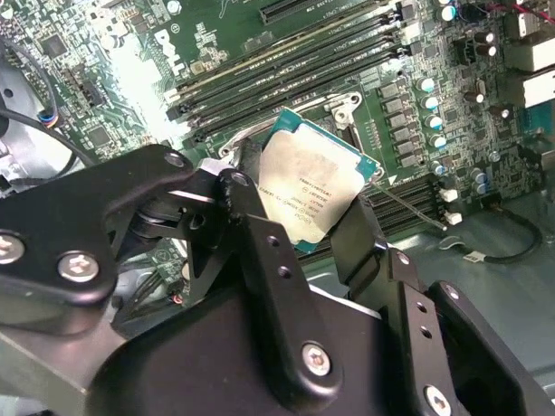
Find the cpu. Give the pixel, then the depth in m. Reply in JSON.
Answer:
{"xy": [312, 190], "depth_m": 0.142}

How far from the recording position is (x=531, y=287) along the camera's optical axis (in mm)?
209

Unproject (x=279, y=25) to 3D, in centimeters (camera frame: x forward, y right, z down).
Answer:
(21.6, 0.1, -11.1)

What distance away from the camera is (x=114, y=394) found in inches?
2.04

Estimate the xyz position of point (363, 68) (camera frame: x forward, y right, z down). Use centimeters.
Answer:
(22.6, 5.5, -8.9)

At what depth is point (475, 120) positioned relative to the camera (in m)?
0.246

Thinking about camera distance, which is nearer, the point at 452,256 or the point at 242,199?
the point at 242,199

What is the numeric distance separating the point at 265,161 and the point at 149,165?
0.053m

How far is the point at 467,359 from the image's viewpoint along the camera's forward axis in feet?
0.314

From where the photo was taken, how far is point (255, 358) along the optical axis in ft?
0.217

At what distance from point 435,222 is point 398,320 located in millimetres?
212

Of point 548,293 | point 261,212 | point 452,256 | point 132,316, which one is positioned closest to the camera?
point 261,212

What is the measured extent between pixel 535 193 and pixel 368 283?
0.228m

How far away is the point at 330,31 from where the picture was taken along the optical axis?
0.217 metres

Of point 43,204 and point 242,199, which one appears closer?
point 43,204

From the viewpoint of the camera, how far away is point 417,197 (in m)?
0.268

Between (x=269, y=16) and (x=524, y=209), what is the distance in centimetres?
22.4

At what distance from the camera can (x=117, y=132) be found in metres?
0.244
